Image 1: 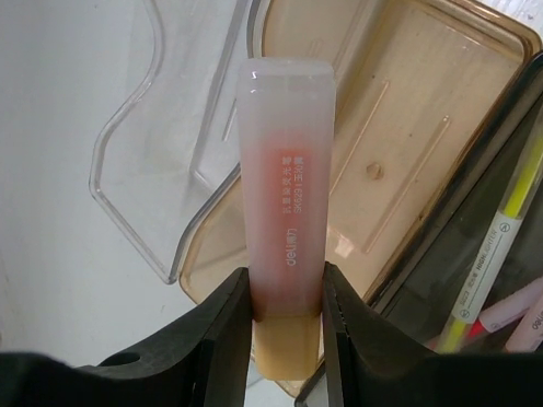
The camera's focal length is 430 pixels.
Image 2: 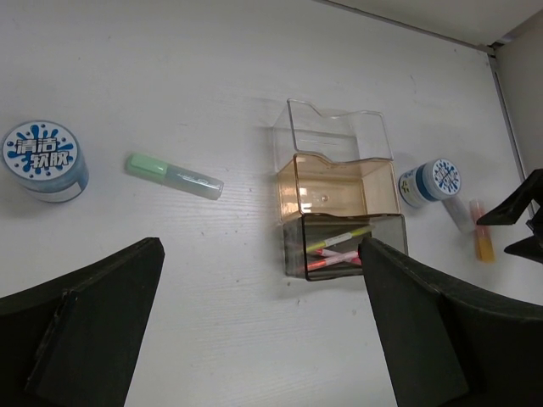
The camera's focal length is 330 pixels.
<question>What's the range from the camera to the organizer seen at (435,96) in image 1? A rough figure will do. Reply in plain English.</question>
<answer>That's 0.18 m.</answer>
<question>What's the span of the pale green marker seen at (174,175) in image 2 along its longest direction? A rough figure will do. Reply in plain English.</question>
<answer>I'd guess 0.12 m.</answer>
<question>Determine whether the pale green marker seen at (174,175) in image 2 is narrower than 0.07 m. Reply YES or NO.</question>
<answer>YES</answer>
